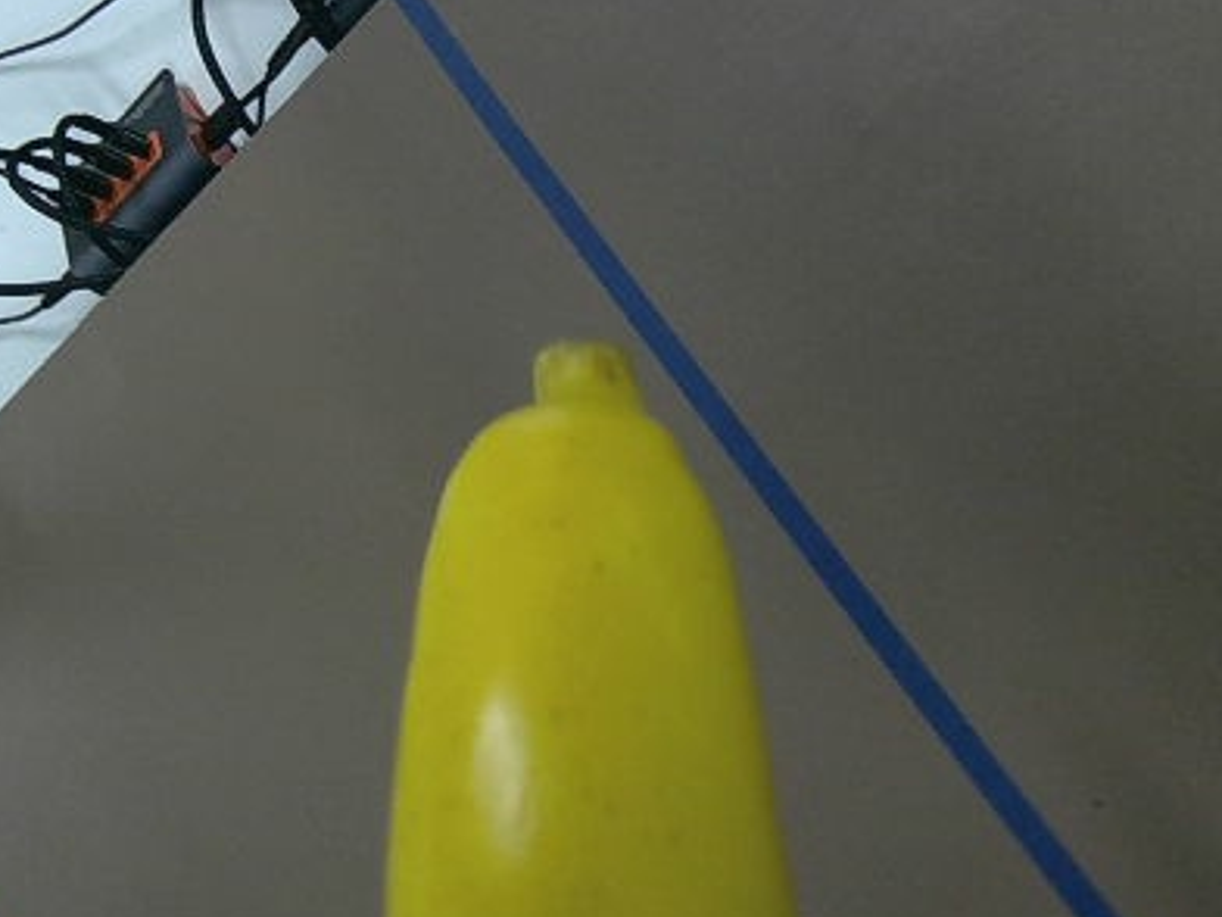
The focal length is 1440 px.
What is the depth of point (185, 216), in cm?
57.7
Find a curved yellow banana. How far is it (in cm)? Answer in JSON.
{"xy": [587, 856], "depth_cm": 12.3}
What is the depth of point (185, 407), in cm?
57.6
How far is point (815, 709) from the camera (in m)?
0.45
